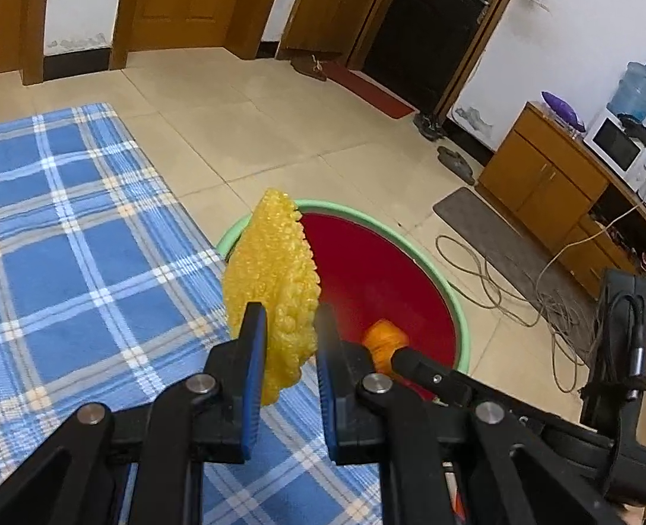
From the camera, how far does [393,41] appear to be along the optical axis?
7.980 feet

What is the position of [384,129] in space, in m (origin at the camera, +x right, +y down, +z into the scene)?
(0.365, -0.758, 1.996)

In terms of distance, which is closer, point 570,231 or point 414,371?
point 414,371

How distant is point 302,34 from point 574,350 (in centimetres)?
246.6

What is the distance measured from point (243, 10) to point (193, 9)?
0.34 m

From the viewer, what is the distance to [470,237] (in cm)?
154.9

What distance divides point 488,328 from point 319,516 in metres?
1.19

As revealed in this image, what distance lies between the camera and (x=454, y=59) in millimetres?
2179

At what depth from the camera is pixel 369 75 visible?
2707mm

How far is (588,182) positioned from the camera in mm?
1399

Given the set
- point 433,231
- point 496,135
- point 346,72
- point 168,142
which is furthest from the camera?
point 346,72

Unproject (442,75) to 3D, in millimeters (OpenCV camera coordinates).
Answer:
(890, -1318, 2295)

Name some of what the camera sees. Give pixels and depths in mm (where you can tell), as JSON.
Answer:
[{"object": "yellow foam fruit net", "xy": [274, 285]}, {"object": "bin", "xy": [424, 268], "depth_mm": 383}, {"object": "blue checked tablecloth", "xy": [20, 244], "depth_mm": 194}]

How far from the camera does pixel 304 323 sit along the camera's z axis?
11.2cm

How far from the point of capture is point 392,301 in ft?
1.38

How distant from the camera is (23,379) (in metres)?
0.15

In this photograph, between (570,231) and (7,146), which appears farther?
(570,231)

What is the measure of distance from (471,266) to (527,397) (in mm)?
577
